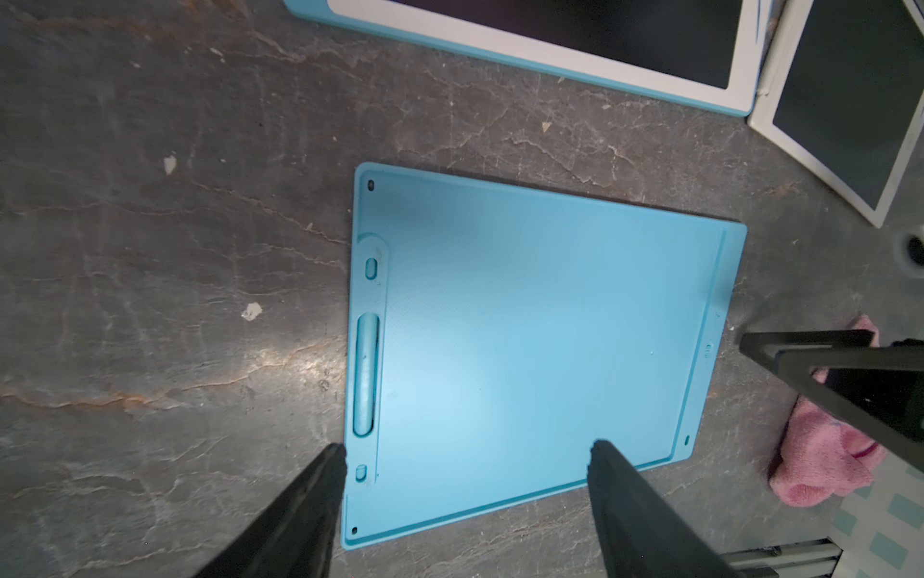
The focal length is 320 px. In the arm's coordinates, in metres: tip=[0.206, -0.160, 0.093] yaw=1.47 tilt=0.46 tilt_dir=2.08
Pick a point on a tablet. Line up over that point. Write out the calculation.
Tablet: pixel (525, 340)
Going straight down, the gripper lands at: (405, 352)
Offset right in the image ≈ 0.073 m
Offset up in the image ≈ -0.005 m (as if seen from straight overhead; perspective puts the point's pixel above the landing spot)
Image right, in the arm's axes = (cos(yaw), sin(yaw)) = (cos(1.47), sin(1.47)) = (0.101, 0.995)
Image up, in the arm's axes = (-sin(yaw), cos(yaw)) = (-0.995, 0.101)
Move = offset right × image right + offset up × image up = 0.073 × (0.101, 0.995) + (-0.005) × (-0.995, 0.101) = (0.012, 0.072) m
Target = tip + move = (0.206, -0.160) + (0.012, 0.072) = (0.218, -0.088) m
Length of the move = √(0.012² + 0.072²) = 0.073 m
Already lined up (within 0.02 m)? 0.073 ≥ 0.02, so no
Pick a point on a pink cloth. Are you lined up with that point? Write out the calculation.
Pink cloth: pixel (825, 460)
Going straight down, the gripper lands at: (405, 352)
Offset right in the image ≈ 0.402 m
Offset up in the image ≈ -0.162 m
Image right, in the arm's axes = (cos(yaw), sin(yaw)) = (cos(1.47), sin(1.47)) = (0.101, 0.995)
Image up, in the arm's axes = (-sin(yaw), cos(yaw)) = (-0.995, 0.101)
Move = offset right × image right + offset up × image up = 0.402 × (0.101, 0.995) + (-0.162) × (-0.995, 0.101) = (0.202, 0.384) m
Target = tip + move = (0.206, -0.160) + (0.202, 0.384) = (0.408, 0.224) m
Length of the move = √(0.202² + 0.384²) = 0.434 m
Lined up (within 0.02 m)? 0.434 ≥ 0.02, so no
